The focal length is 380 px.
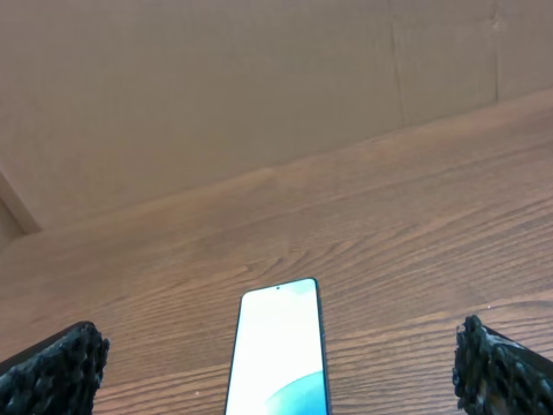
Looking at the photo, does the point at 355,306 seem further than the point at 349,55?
No

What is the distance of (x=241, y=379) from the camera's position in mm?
286

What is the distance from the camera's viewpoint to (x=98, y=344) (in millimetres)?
95

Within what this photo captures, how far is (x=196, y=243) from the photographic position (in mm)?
486

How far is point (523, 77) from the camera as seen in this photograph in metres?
0.56

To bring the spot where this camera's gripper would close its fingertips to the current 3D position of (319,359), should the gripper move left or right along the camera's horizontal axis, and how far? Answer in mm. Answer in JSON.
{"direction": "right", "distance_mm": 31}

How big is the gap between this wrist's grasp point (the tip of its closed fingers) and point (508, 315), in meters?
0.24

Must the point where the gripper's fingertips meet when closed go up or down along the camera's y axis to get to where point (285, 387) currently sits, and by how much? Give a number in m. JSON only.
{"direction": "down", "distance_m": 0.096}

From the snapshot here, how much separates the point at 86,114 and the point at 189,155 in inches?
6.63

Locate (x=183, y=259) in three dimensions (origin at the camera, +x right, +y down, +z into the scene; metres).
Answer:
(-0.114, 0.065, 0.464)

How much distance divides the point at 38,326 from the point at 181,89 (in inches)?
14.57

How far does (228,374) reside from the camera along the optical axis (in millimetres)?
299

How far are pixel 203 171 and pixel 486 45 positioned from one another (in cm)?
47.5

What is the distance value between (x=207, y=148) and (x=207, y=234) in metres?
0.18

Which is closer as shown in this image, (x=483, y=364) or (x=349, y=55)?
(x=483, y=364)

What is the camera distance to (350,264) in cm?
36.2

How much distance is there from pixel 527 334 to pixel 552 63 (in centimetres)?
48.6

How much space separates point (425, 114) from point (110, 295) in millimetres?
519

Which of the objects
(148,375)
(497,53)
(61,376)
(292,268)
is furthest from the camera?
(497,53)

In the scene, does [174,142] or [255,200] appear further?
[174,142]

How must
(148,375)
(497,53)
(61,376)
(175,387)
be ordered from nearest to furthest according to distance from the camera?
(61,376), (175,387), (148,375), (497,53)

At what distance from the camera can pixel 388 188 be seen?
458mm

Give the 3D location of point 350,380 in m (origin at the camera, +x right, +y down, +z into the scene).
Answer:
(0.052, 0.122, 0.261)

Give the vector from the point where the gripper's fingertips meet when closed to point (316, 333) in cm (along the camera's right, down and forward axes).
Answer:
(3.1, 6.6, 20.1)

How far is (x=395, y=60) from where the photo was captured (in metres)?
0.55

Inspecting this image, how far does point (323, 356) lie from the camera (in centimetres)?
27.8

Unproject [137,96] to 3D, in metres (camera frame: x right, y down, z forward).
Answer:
(-0.213, -0.171, 0.577)
